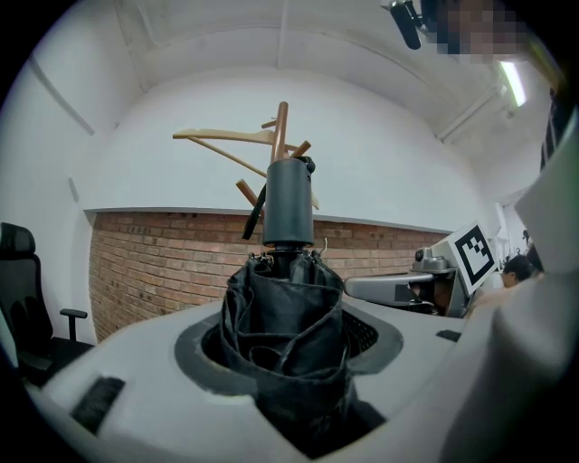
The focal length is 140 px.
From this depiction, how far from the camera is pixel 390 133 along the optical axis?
0.784m

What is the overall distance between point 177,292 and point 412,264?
1.534 m

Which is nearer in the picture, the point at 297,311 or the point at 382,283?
the point at 297,311

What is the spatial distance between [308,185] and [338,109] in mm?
1130

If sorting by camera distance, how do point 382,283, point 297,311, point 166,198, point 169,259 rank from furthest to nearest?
point 169,259, point 166,198, point 382,283, point 297,311

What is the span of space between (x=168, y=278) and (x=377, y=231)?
1.298 meters

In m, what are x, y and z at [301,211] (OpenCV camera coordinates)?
(0.008, -0.014, 0.094)

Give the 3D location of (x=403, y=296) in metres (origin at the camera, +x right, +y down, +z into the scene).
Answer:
(0.118, 0.068, 0.110)

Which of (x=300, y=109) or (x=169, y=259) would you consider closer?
(x=169, y=259)

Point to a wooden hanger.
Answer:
(217, 136)

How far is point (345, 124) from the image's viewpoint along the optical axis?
0.742 m

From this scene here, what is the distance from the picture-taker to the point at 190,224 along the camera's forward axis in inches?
26.46

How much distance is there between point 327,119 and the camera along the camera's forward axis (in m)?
0.734

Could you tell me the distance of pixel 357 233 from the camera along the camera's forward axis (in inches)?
30.58

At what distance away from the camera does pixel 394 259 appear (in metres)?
0.778

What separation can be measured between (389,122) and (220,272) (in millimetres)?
1653

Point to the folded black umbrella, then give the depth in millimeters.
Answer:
[285,316], 69 millimeters

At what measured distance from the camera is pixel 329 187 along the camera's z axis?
0.649m

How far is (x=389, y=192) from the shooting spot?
694 millimetres
